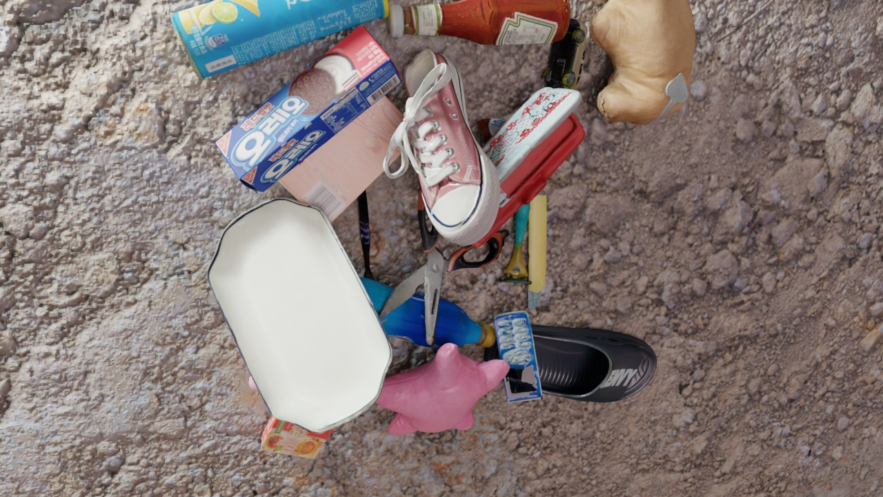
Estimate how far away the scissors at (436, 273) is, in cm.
77.8
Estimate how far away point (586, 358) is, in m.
0.85
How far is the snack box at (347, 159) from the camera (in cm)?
73.7
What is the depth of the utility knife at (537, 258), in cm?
85.0
